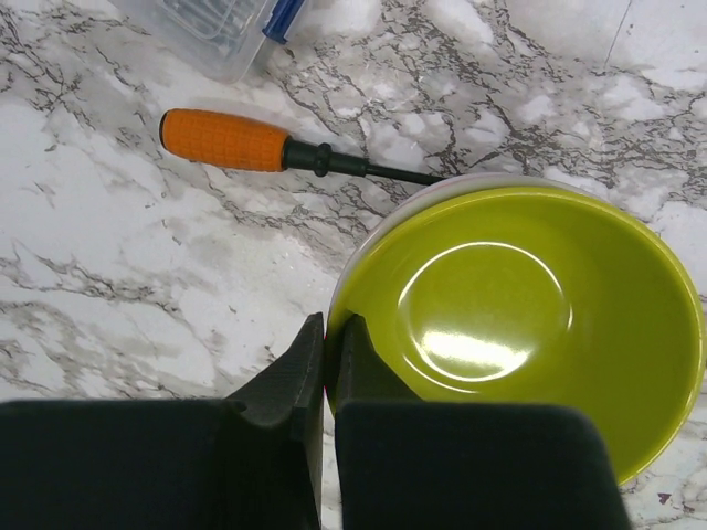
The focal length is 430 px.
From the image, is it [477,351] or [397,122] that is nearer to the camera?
[477,351]

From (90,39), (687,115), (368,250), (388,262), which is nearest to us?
(368,250)

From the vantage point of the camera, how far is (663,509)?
0.893 feet

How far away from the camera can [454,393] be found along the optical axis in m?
0.18

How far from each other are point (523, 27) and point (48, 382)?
0.39 meters

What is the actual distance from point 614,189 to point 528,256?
0.281 ft

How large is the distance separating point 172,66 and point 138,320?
0.16 metres

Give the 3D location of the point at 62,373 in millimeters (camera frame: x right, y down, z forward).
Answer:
(-220, 77, 320)

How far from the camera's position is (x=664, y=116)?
0.650ft

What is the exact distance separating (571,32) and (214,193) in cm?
19.8

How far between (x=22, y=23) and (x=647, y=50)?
12.45 inches

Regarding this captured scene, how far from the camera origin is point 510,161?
0.710 ft

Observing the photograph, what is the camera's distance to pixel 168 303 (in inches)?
11.06

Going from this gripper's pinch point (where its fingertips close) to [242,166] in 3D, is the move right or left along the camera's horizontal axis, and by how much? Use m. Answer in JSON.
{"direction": "left", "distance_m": 0.052}

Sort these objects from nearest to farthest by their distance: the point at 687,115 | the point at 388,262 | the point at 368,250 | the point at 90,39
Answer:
1. the point at 368,250
2. the point at 388,262
3. the point at 687,115
4. the point at 90,39

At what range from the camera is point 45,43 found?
0.771 ft

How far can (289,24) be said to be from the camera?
0.18 metres

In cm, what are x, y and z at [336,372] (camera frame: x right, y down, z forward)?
(-0.4, 2.2, 9.4)

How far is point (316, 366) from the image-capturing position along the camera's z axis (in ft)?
0.32

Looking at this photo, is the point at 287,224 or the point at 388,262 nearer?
the point at 388,262

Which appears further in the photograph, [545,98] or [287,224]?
[287,224]

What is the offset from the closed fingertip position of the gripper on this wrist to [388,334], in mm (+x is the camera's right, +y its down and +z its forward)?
(19, 7, 25)

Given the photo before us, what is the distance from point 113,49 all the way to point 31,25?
0.05 metres

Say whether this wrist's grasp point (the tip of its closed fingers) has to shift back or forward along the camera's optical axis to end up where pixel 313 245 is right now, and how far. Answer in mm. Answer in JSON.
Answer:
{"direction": "forward", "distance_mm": 101}

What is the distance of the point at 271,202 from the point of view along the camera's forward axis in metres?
0.24

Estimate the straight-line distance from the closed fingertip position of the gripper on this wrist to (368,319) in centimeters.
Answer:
1.9

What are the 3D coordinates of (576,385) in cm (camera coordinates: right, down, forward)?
(8.5, 4.5, 16.7)
